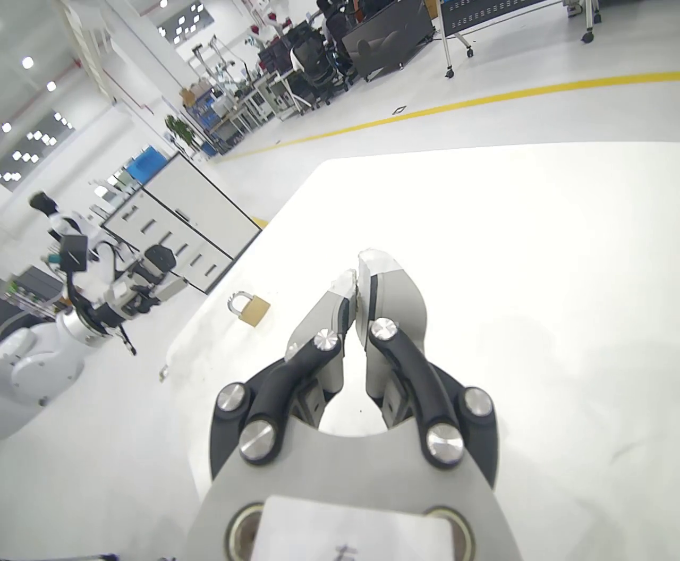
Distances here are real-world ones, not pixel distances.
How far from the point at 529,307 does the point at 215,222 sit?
2.158 metres

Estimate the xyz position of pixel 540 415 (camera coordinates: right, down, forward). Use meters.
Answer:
(0.139, 0.103, 0.170)

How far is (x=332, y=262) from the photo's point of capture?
40.2 cm

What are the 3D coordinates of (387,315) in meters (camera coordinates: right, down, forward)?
(0.018, 0.019, 0.103)

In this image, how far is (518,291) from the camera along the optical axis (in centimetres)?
22.7

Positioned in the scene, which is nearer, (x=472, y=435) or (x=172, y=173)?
(x=472, y=435)

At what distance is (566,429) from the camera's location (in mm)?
158

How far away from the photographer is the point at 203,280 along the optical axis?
2035mm

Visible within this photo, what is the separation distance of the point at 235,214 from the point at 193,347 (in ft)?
5.953

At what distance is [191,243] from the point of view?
1.912 m

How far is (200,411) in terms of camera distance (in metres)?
0.360

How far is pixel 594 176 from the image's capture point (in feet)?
0.808

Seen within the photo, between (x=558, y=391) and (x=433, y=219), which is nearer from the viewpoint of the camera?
(x=558, y=391)

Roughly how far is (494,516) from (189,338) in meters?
0.576

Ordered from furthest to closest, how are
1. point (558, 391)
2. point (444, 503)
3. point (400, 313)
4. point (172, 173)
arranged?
point (172, 173), point (558, 391), point (400, 313), point (444, 503)

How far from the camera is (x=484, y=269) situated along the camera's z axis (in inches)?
10.13

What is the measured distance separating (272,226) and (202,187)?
1631 millimetres

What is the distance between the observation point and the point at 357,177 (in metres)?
0.513

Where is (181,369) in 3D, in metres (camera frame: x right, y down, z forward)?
(-0.291, 0.185, 0.451)

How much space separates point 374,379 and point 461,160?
1.255 ft

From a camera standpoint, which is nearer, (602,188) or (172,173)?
(602,188)

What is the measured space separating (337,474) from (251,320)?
1.257 ft

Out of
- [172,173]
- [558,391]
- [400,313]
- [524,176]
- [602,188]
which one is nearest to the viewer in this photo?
[400,313]
